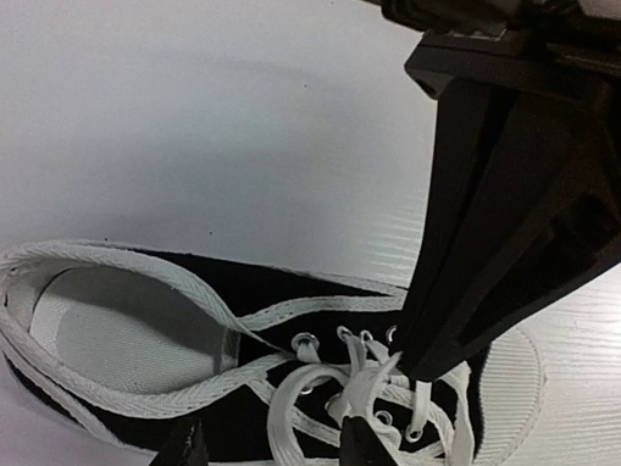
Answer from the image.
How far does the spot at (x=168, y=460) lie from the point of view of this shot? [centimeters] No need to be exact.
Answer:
7
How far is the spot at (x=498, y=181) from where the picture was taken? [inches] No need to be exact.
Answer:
3
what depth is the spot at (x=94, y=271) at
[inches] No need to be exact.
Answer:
6
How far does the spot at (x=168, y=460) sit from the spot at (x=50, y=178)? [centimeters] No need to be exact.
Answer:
19
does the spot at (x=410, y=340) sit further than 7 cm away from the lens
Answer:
yep
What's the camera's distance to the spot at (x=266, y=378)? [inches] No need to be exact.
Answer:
5
